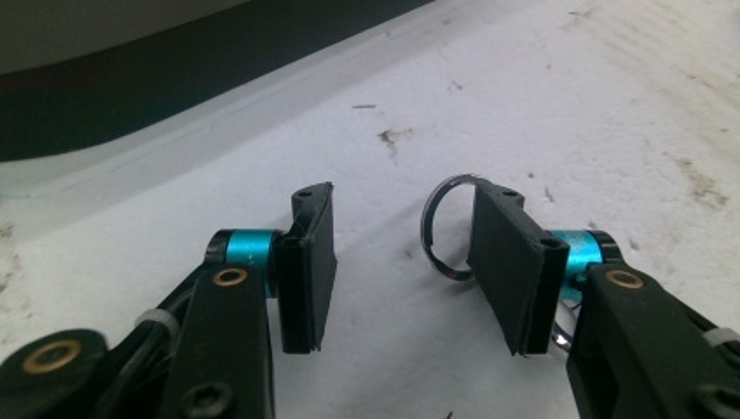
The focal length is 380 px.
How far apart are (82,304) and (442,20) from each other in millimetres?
171

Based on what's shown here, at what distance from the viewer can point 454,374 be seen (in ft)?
0.32

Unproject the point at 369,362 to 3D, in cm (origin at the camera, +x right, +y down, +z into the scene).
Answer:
(0.0, 3.9, 9.7)

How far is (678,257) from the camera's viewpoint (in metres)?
0.12

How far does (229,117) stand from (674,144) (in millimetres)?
170

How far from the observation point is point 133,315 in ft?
0.32

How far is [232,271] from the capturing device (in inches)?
2.83

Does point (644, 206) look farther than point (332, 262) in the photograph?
Yes

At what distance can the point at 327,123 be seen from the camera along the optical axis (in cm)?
13.5

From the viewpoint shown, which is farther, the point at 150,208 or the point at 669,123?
the point at 669,123

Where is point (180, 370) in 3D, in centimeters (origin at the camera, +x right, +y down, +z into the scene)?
(-2.5, 2.2, 5.0)

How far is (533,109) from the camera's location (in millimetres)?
150

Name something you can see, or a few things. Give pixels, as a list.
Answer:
- metal key ring (440,229)

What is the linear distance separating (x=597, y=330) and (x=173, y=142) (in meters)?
0.13

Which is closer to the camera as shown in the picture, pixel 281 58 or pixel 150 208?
pixel 150 208

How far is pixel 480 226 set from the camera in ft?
0.31

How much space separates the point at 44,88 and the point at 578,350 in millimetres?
141

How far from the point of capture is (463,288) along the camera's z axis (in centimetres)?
11.0
